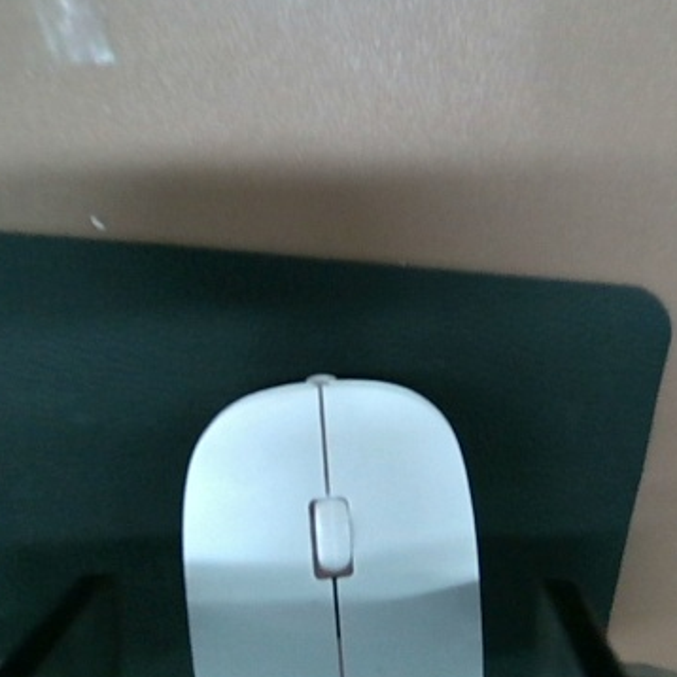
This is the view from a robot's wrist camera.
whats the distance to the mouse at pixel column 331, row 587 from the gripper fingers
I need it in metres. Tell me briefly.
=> Looks like 0.024 metres.
